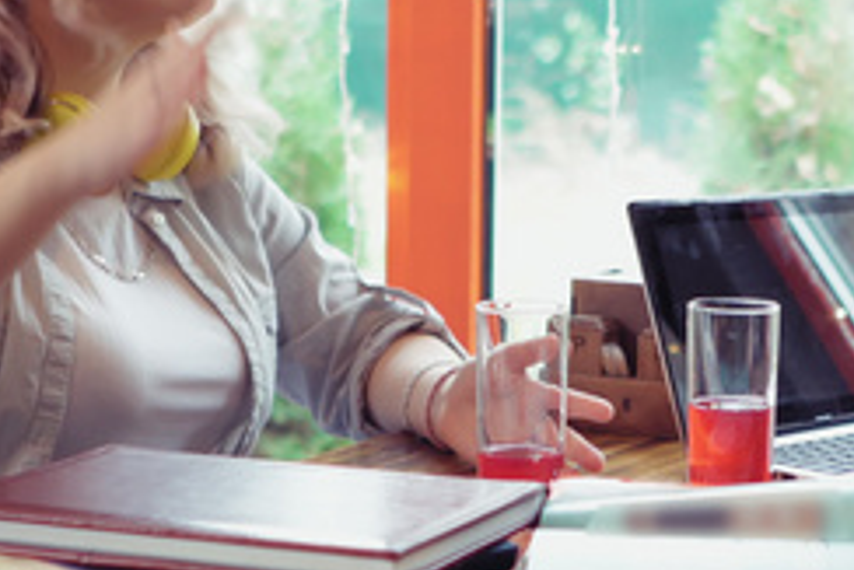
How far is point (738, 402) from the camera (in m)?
1.362
